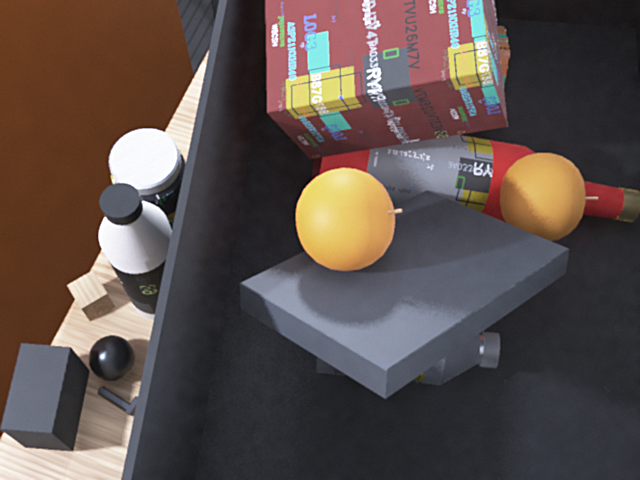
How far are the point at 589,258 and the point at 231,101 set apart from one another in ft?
1.185

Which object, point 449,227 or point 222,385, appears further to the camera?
point 222,385

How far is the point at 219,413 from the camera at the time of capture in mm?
760

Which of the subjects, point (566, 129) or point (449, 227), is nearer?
point (449, 227)

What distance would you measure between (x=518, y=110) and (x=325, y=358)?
1.370ft

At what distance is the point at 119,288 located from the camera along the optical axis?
2.680 feet

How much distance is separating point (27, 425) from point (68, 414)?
0.041m

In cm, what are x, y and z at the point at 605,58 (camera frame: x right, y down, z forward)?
(29.9, -19.0, 92.2)

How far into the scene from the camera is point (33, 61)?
1208mm

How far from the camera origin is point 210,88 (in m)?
0.651

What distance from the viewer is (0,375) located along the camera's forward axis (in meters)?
1.408

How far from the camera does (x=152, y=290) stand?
74.1cm

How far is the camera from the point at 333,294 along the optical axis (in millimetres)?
625

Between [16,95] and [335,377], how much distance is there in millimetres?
678

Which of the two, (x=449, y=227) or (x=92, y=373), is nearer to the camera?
(x=449, y=227)

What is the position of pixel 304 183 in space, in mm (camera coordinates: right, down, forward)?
(-15, -55, 860)

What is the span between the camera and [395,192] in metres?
0.771

